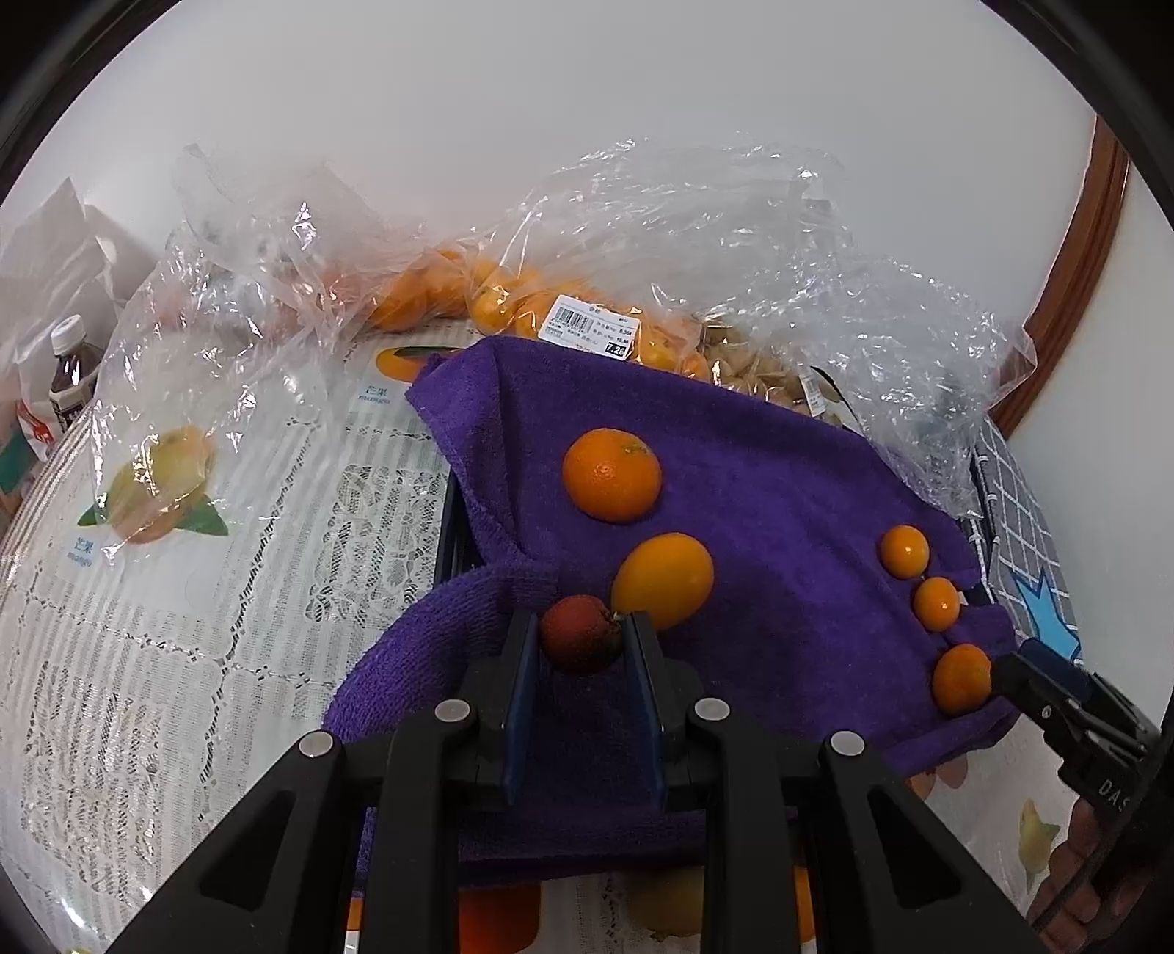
Query: Which is nearer to bumping into the top border of the picture: the small dark red fruit at [580, 633] or the larger orange at [611, 475]?
Result: the larger orange
Query: Would the camera flash's light be stronger by the time it reached the small dark red fruit at [580, 633] than at the larger orange at [611, 475]?
Result: yes
Query: If y increases upward from the bottom of the image, is the y of the larger orange at [611, 475] minus the y of the small dark red fruit at [580, 633] negative or positive?
Result: positive
Query: Does reaching the small dark red fruit at [580, 633] with the camera take a longer move than reaching the larger orange at [611, 475]?
Result: no
